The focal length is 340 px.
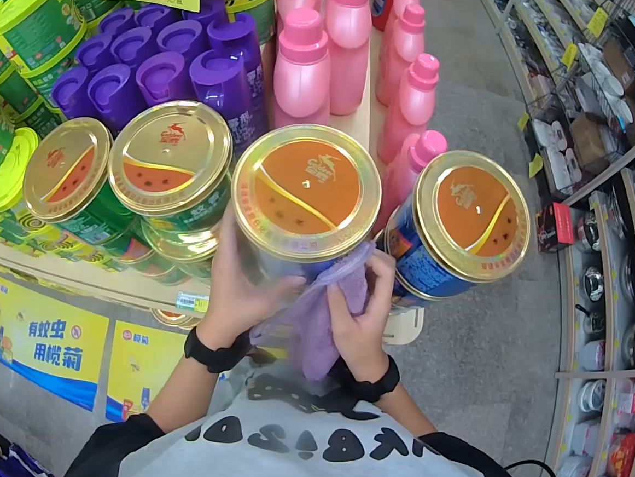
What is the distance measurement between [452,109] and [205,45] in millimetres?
1872

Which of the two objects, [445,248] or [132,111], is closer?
[445,248]

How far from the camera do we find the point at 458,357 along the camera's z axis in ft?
4.643

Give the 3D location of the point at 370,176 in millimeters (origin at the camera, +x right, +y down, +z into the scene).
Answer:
(51, -57, 311)

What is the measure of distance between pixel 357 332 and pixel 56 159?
40.6 cm

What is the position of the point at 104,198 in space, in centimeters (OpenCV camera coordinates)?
(-27.4, -5.0, 36.9)

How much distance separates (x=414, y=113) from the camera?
0.607 m

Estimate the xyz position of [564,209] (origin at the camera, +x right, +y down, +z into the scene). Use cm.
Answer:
(139.4, -14.9, 150.9)

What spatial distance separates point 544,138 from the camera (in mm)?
1730

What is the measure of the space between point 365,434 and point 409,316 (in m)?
0.463

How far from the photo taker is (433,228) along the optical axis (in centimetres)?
30.2

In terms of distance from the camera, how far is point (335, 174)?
31.1 centimetres

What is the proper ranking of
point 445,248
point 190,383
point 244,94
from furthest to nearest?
point 244,94, point 190,383, point 445,248

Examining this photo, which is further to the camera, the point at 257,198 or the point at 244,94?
the point at 244,94

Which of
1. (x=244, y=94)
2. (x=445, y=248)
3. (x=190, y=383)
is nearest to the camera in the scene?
(x=445, y=248)

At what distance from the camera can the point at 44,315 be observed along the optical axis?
1292 millimetres

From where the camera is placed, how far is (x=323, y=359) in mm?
376

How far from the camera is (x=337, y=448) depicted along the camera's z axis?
244 mm

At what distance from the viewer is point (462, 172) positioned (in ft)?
1.054

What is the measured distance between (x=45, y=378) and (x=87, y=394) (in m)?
0.290

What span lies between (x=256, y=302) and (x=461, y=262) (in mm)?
209

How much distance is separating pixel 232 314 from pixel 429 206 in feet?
0.740
